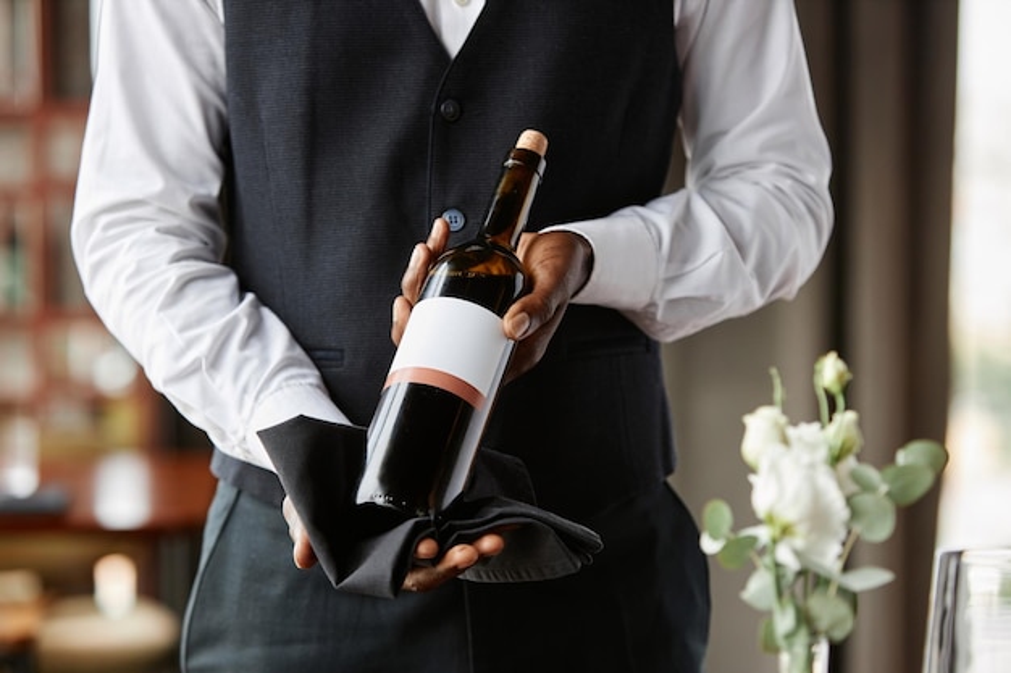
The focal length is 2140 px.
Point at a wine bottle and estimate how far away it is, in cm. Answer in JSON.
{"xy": [451, 354], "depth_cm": 148.6}
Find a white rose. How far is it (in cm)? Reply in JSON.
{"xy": [800, 507], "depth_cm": 133.0}
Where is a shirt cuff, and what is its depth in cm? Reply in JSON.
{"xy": [617, 262], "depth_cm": 175.2}
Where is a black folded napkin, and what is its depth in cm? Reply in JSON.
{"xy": [396, 536], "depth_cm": 151.4}
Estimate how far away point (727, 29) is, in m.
1.897
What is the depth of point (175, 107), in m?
1.830
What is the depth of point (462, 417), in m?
1.496
